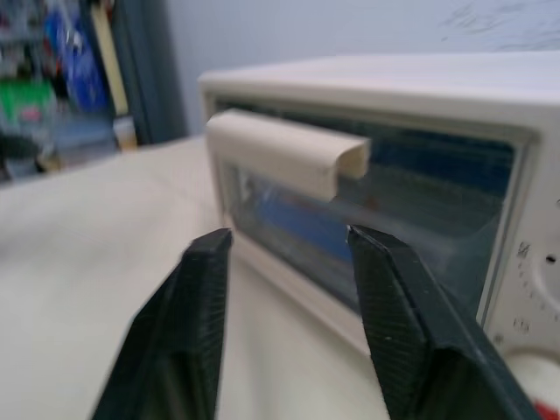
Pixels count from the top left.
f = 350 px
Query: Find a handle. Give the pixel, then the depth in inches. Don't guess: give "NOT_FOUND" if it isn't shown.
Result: (289,152), 7.3 inches
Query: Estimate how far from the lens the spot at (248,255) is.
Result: 12.6 inches.
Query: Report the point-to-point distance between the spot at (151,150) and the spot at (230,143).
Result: Around 27.7 inches, point to point.
